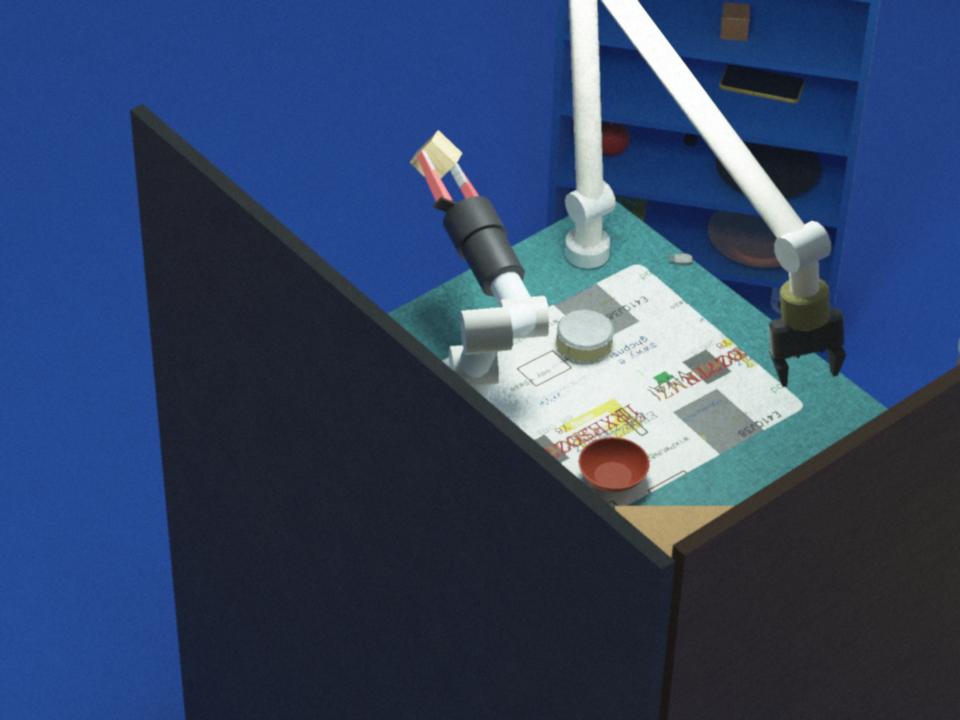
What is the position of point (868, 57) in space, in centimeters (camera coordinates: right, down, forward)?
(70.1, -54.6, 485.2)

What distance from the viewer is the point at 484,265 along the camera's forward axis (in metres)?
3.88

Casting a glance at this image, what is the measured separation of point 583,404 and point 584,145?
1.286ft

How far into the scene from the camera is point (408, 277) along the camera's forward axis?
5.54 metres

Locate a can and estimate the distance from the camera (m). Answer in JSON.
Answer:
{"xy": [584, 336], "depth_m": 3.985}

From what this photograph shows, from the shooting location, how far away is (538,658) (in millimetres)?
3244

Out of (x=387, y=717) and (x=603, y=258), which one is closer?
(x=387, y=717)

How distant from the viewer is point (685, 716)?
10.360 feet

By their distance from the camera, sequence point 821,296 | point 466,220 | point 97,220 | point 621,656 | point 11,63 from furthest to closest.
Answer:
point 11,63 > point 97,220 > point 466,220 > point 821,296 > point 621,656

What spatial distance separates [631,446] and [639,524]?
0.17m

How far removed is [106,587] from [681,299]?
1.38 meters

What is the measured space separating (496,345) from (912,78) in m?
2.71

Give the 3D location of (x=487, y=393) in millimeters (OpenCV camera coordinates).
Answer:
(11, 47, 3808)

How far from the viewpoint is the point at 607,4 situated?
3.79 metres

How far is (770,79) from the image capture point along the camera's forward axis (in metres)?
5.14

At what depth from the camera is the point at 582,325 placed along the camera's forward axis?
157.58 inches

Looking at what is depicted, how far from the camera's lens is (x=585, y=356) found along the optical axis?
3981 mm

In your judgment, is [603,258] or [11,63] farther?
[11,63]
